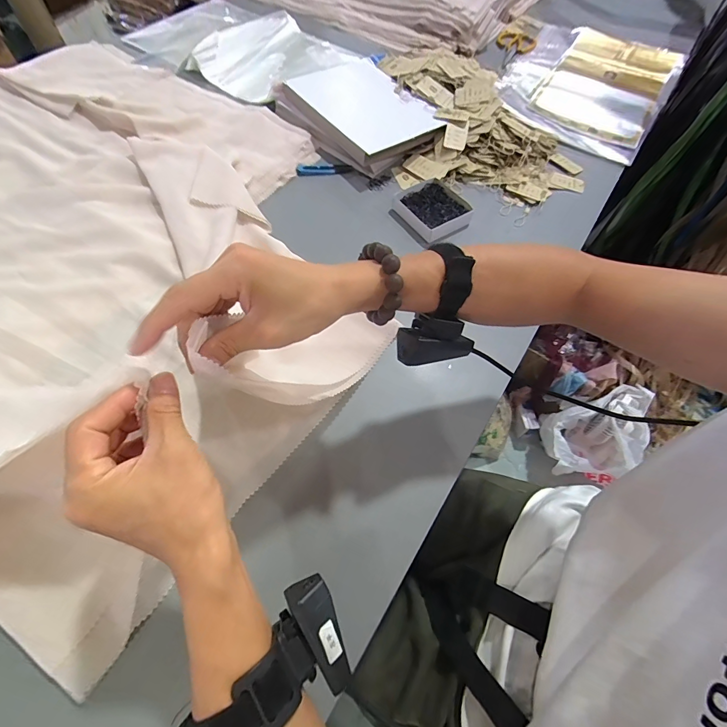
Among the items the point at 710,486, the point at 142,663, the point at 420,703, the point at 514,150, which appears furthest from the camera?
the point at 514,150

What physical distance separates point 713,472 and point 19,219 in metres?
0.879

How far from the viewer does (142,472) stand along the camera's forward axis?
0.231m

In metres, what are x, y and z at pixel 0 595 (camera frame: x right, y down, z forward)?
(-0.350, 0.223, 0.360)

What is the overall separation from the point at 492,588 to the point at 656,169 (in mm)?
1086

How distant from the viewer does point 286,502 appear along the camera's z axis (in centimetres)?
42.0

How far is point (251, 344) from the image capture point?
276mm

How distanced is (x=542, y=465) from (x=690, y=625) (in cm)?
99.3

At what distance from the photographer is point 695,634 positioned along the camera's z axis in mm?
236

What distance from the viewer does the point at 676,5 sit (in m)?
1.159

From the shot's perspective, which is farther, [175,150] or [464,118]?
[464,118]

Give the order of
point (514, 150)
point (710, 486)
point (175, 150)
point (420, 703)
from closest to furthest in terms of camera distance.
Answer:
1. point (710, 486)
2. point (420, 703)
3. point (175, 150)
4. point (514, 150)

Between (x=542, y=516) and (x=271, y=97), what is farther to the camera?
(x=271, y=97)

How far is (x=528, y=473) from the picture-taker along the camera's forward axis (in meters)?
1.148

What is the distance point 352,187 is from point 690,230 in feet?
2.850

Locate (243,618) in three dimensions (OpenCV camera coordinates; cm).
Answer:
(-7.5, 16.0, 23.3)

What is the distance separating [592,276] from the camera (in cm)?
31.5

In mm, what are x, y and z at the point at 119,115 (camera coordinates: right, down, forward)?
(-436, -443, 670)

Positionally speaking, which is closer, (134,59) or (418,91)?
(418,91)

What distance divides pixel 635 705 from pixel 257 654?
26.6 cm

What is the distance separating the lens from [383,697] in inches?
18.12

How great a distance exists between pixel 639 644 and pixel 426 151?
0.763 metres

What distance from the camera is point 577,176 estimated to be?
0.740 m
